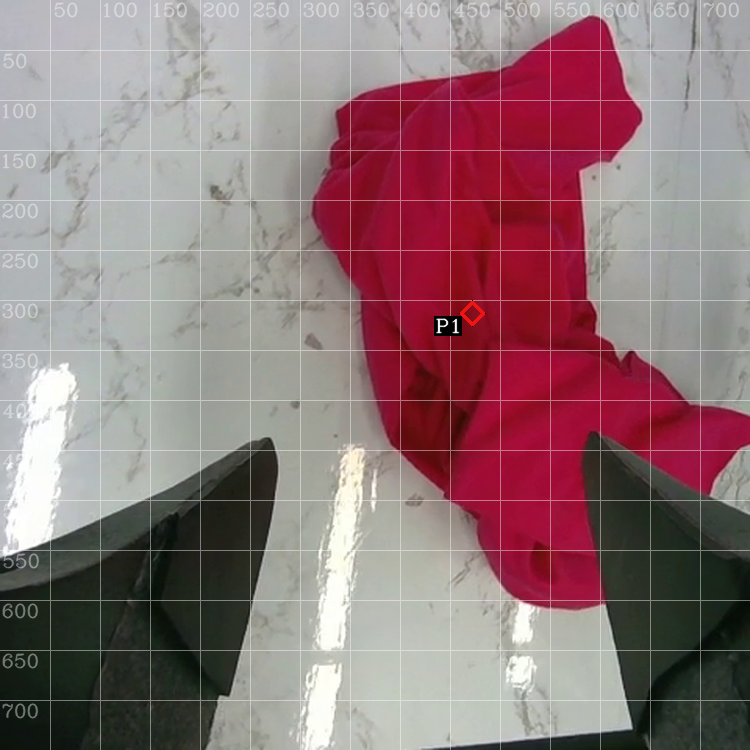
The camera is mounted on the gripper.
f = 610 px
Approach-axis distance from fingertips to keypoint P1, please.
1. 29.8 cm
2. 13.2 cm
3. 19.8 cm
2.

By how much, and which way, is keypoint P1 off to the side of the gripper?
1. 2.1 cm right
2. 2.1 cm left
1.

